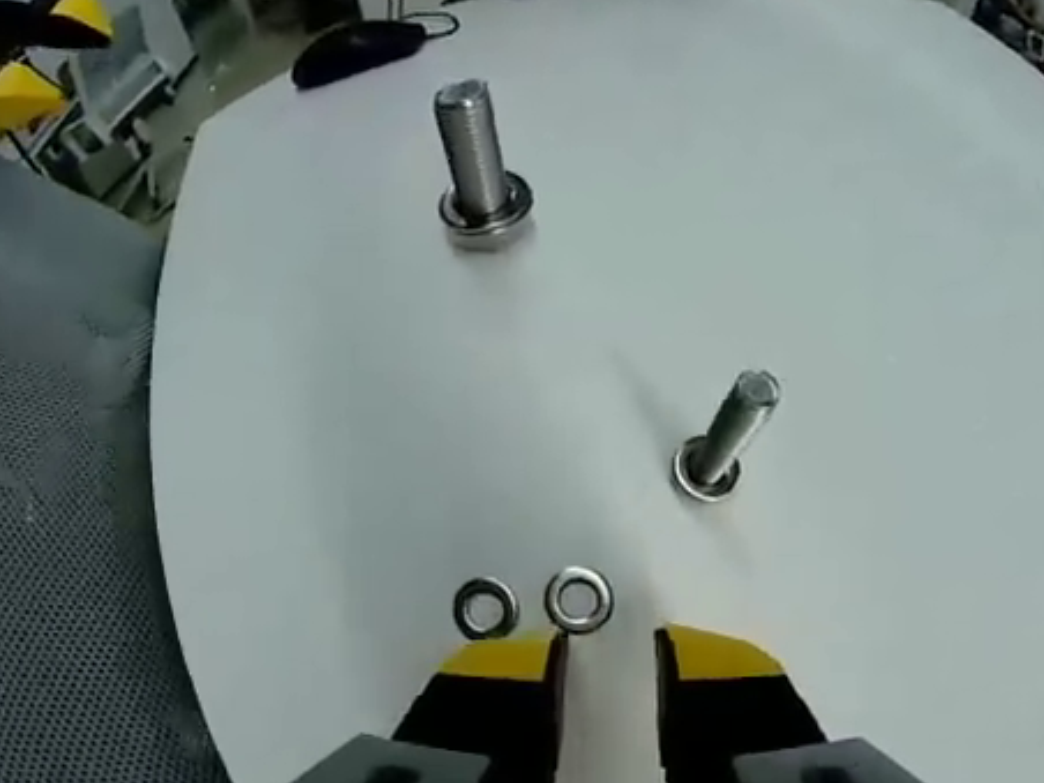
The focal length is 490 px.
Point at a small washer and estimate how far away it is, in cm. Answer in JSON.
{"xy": [576, 578], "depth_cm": 13.3}
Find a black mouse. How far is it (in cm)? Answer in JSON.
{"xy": [356, 47], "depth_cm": 25.6}
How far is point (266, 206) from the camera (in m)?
0.209
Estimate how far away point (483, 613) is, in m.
0.129
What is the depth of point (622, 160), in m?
0.206
